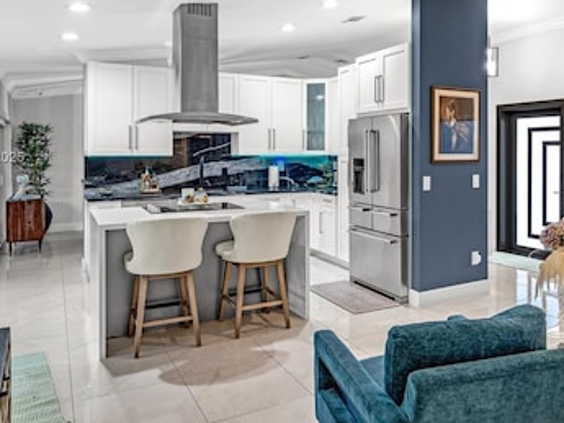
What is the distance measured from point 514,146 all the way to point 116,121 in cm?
485

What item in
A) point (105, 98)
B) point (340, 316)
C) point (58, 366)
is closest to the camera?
point (58, 366)

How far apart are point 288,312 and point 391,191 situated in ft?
4.79

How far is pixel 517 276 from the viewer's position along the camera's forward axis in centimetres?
557

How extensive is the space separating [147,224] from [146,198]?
10.1 ft

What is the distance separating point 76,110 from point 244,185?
12.7ft

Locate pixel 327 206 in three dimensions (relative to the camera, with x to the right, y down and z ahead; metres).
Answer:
(0.58, -0.07, 6.75)

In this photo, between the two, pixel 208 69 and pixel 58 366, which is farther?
pixel 208 69

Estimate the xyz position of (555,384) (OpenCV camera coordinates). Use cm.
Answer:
(84, 53, 164)

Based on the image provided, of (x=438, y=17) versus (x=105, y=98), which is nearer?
(x=438, y=17)

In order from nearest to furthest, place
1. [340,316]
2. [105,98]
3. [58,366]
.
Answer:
[58,366] → [340,316] → [105,98]

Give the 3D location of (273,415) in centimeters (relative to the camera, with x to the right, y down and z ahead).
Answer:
(-3, 105, 297)

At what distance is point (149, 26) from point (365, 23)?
2.19 m

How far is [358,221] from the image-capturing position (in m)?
5.45

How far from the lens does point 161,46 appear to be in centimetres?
640

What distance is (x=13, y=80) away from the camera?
851 cm

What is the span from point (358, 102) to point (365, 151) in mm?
700

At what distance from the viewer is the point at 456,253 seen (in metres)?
4.84

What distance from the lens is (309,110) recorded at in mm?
7355

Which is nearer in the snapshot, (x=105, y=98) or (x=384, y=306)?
(x=384, y=306)

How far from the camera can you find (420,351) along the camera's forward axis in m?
1.65

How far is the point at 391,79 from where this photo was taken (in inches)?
197

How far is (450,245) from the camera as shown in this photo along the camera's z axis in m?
4.80
